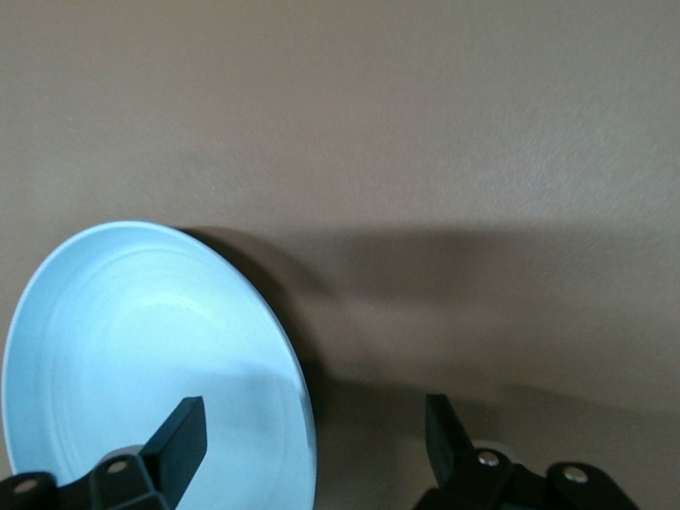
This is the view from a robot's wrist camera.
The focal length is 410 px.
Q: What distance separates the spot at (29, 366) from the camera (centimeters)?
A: about 24.0 cm
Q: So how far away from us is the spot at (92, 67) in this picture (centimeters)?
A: about 23.1 cm
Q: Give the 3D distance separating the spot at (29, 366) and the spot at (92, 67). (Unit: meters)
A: about 0.177 m
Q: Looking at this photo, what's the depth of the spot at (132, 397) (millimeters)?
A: about 228 mm
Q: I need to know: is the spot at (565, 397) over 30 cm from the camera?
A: no
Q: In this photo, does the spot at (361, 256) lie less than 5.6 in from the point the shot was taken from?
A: no
